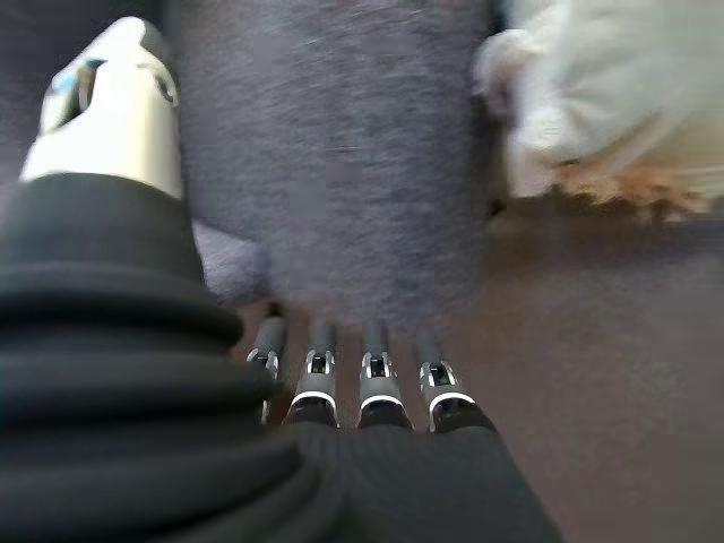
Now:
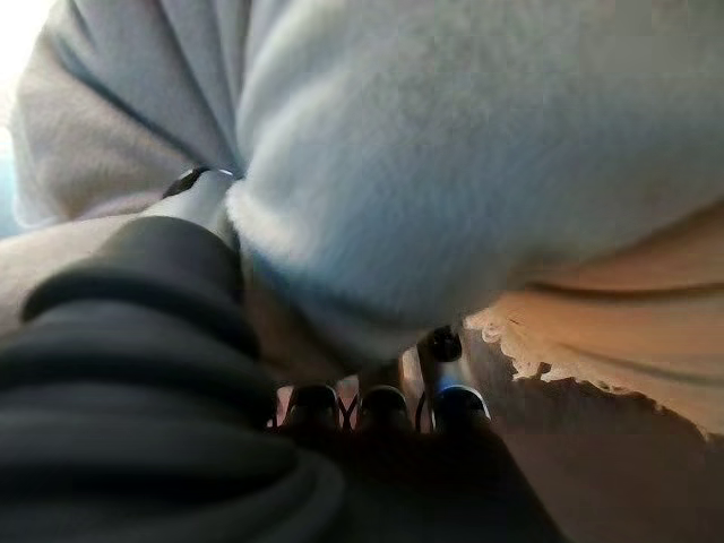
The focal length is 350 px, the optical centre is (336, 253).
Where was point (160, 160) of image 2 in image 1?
out of view
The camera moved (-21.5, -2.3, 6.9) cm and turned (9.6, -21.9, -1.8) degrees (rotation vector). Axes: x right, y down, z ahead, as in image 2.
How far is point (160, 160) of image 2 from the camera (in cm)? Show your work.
Match in image 1: out of view, so can't triangulate
Depth by eye ≈ 9.7 cm
